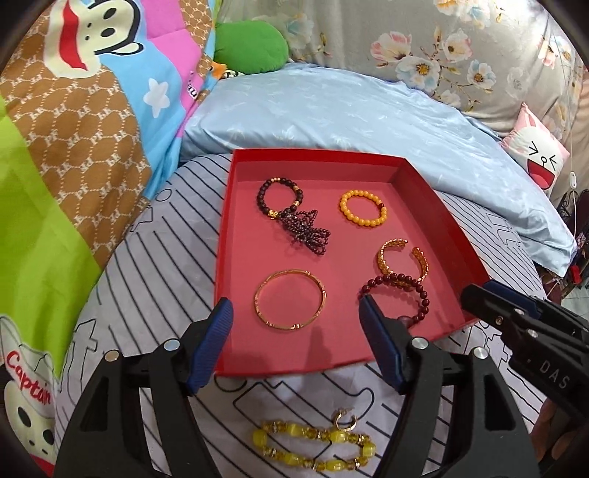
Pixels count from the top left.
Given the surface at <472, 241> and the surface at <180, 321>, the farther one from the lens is the surface at <472, 241>.
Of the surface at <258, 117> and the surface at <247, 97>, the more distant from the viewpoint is the surface at <247, 97>.
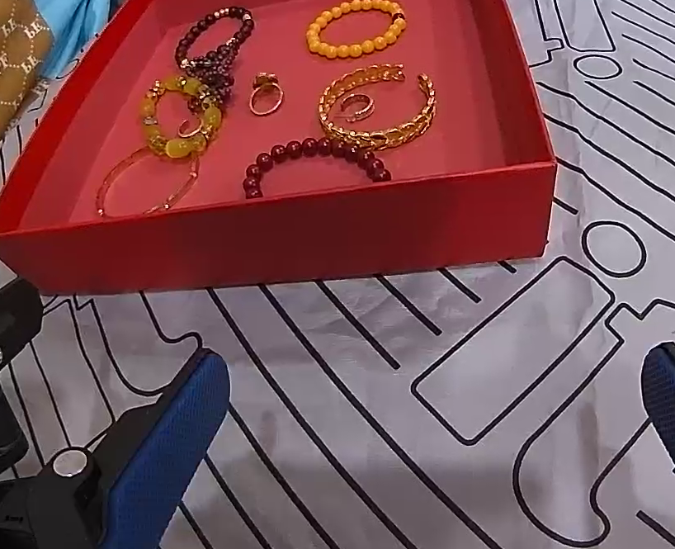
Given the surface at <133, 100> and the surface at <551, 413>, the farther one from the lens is the surface at <133, 100>.
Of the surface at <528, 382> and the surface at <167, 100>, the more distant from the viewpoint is the surface at <167, 100>.
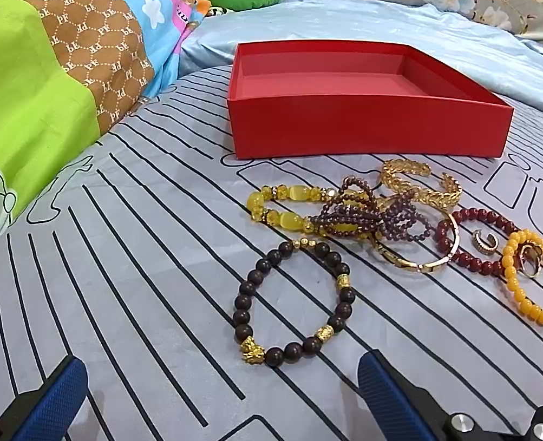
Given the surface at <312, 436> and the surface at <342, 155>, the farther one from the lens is the surface at <342, 155>.
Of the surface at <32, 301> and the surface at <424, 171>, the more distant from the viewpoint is the surface at <424, 171>.
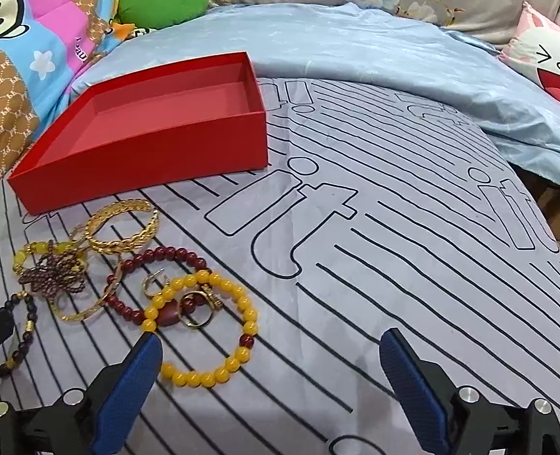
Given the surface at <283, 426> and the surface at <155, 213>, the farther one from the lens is the surface at <155, 213>.
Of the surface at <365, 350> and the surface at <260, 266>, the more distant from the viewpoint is the surface at <260, 266>.
